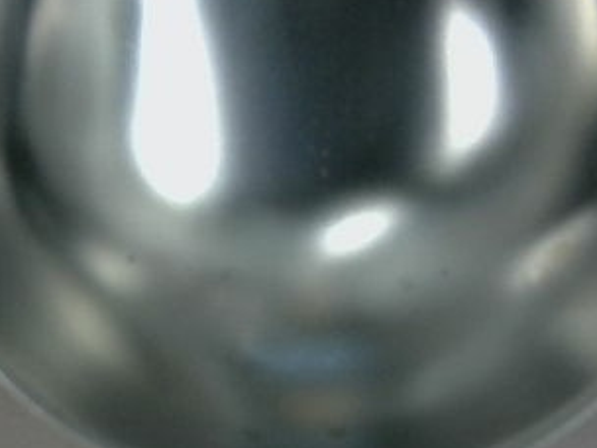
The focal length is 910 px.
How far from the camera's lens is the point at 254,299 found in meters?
0.136

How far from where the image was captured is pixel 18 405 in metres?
0.370

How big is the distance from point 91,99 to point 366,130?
0.044m

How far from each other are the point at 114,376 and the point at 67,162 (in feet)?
0.108

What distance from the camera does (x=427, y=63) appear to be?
155 millimetres

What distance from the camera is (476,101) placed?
6.21 inches

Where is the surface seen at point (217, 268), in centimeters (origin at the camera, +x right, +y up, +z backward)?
(-1.2, -0.7, -13.7)

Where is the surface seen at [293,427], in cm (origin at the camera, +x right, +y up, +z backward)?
(-0.1, -2.8, -12.3)

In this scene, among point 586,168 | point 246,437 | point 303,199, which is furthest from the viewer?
point 586,168

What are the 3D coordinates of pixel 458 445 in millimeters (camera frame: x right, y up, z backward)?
(25, -35, -145)

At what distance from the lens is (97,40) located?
0.144 metres

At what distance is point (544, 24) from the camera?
164mm

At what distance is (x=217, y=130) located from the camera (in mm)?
145

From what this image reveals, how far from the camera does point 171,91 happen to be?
0.145 meters

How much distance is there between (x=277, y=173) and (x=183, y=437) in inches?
1.76

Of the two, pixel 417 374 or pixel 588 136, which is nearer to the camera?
pixel 417 374

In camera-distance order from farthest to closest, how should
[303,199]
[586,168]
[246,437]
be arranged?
[586,168] > [303,199] > [246,437]

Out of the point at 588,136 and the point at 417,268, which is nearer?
the point at 417,268

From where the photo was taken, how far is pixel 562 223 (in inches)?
6.33

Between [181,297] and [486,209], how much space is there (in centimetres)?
5.3

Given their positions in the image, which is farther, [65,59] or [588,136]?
[588,136]
